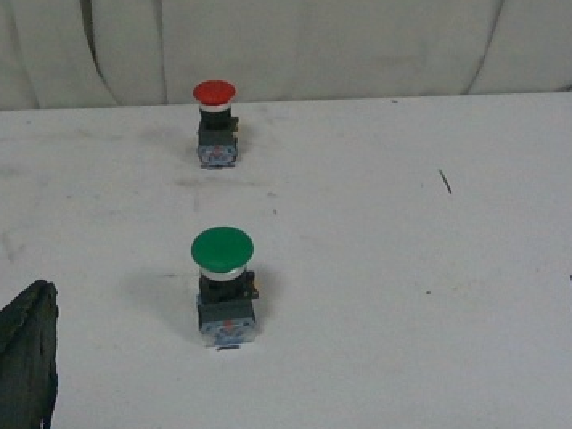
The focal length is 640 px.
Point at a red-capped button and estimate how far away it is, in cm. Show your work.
Location: (211, 92)
Edges: (193, 93), (235, 93)
Size in the image = 235 - 193 = 42 px
Real size ≈ 3.7 cm
Distance from the camera = focal length × real size / size in the image = 640 × 3.7 / 42 = 56.4 cm
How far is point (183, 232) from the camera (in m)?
0.525
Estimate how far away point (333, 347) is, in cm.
41.8
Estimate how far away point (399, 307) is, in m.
0.447
